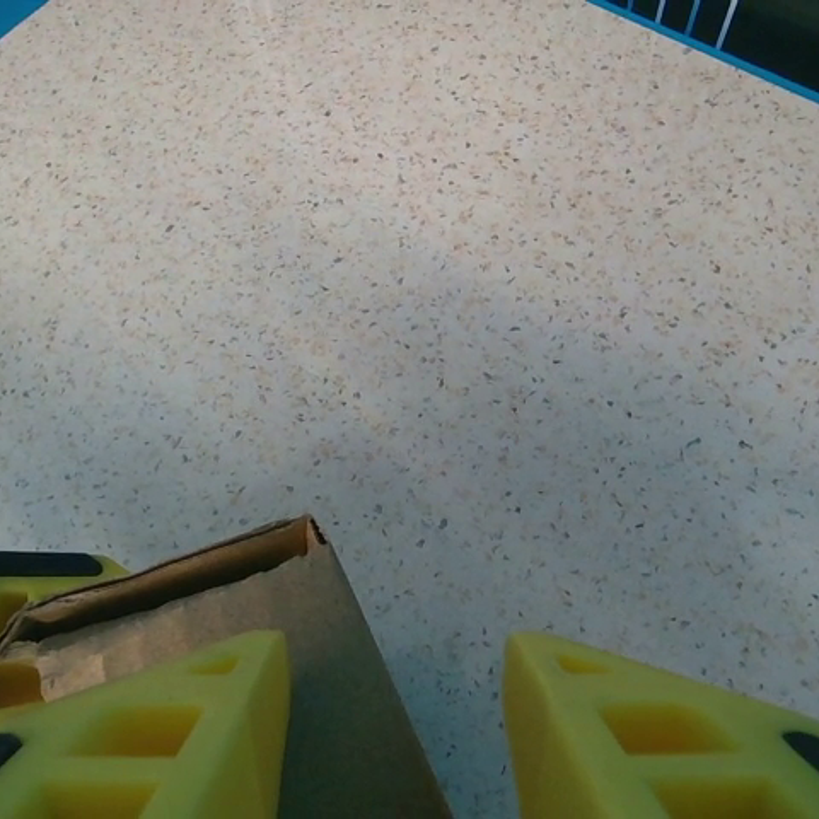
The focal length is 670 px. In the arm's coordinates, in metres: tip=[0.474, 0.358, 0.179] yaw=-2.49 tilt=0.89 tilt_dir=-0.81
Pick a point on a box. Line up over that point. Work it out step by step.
Box: pixel (354, 760)
Going straight down, the gripper lands at: (402, 668)
Error right in the image ~ -0.007 m
Error up in the image ~ -0.012 m
Image right, in the arm's axes = (cos(yaw), sin(yaw)) = (cos(-2.49), sin(-2.49)) = (-0.795, -0.606)
Image up, in the arm's axes = (-sin(yaw), cos(yaw)) = (0.606, -0.795)
Move = error right * image right + error up * image up = -0.007 * (-0.795, -0.606) + (-0.012) * (0.606, -0.795) = (-0.002, 0.014) m
New position = tip + move = (0.474, 0.358) + (-0.002, 0.014) = (0.472, 0.372) m
Length of the move = sqrt((-0.002)**2 + 0.014**2) = 0.014 m
Lined up before moving (within 0.02 m)? 0.014 < 0.02, so yes
